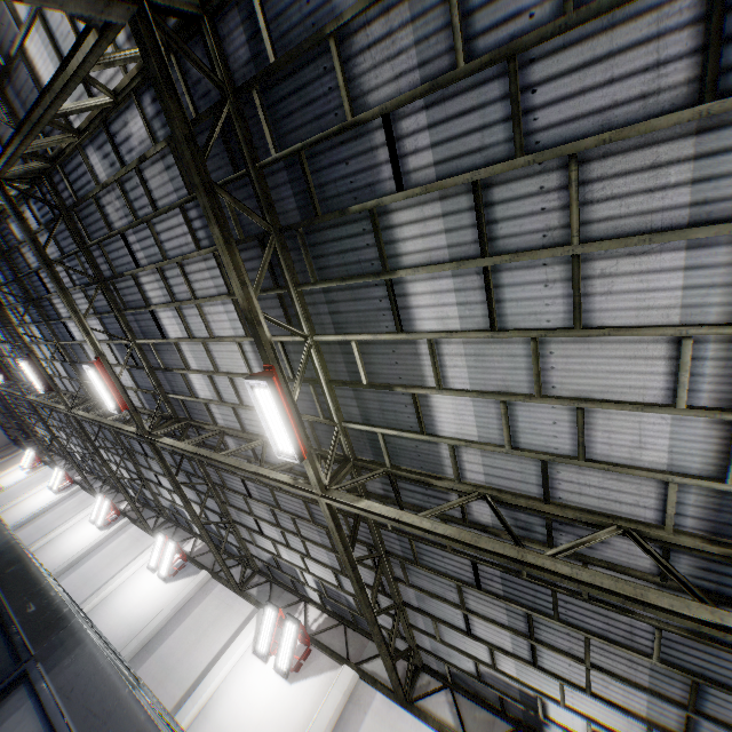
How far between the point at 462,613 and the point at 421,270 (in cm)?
774

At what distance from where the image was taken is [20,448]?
35.7 m

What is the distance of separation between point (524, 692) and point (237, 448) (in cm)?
888

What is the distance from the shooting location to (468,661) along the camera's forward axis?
364 inches

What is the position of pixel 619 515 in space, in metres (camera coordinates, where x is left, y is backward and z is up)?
(-3.50, -5.05, -2.06)

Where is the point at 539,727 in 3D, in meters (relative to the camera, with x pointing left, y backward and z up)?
(-4.18, -8.83, -8.73)

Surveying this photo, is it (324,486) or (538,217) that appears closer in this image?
(538,217)

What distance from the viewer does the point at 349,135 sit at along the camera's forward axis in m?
4.67

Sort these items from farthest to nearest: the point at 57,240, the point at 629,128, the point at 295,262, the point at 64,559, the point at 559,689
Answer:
1. the point at 64,559
2. the point at 57,240
3. the point at 559,689
4. the point at 295,262
5. the point at 629,128

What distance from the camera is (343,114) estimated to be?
4590 millimetres

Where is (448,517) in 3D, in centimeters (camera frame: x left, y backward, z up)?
(-158, -698, -289)

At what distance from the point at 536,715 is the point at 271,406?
9.80 meters

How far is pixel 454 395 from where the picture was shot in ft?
18.2

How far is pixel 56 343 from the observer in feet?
51.6

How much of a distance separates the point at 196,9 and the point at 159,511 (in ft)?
68.8

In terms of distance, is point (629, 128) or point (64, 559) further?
point (64, 559)

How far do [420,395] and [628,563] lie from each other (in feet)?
12.6

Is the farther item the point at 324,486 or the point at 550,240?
the point at 324,486

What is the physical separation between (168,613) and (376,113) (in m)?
17.8

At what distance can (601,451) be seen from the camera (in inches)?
188

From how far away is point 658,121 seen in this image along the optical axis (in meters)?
3.09

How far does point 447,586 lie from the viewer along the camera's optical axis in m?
8.17

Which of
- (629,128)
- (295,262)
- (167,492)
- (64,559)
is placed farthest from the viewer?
(64,559)
